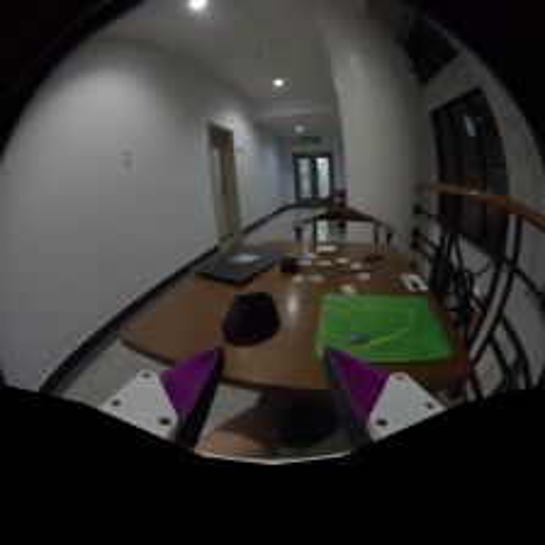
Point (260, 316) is 0.04 m above the table.
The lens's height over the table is 0.25 m.
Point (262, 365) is 0.00 m above the table.
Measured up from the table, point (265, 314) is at 0.04 m.
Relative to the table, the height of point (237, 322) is 0.04 m.
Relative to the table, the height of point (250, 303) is 0.06 m.
